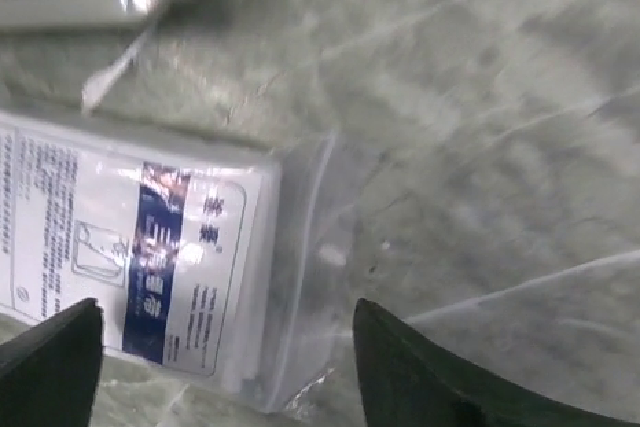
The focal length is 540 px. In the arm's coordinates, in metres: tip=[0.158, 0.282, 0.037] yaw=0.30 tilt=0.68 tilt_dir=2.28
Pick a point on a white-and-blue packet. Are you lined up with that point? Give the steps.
White-and-blue packet: pixel (140, 254)
Going straight down, the gripper lands at: (227, 311)
Offset right in the picture ~ -0.024 m
Offset up in the picture ~ 0.015 m
Picture right, in the arm's axes = (cos(yaw), sin(yaw)) = (cos(0.30), sin(0.30)) = (0.955, 0.296)
Picture up, in the arm's axes = (-sin(yaw), cos(yaw)) = (-0.296, 0.955)
Move = offset right * picture right + offset up * picture up = -0.024 * (0.955, 0.296) + 0.015 * (-0.296, 0.955) = (-0.027, 0.007) m
Target = tip + move = (0.158, 0.282) + (-0.027, 0.007) = (0.131, 0.289) m
Length of the move = sqrt((-0.027)**2 + 0.007**2) = 0.028 m
Lined up (within 0.02 m)? 0.028 >= 0.02, so no
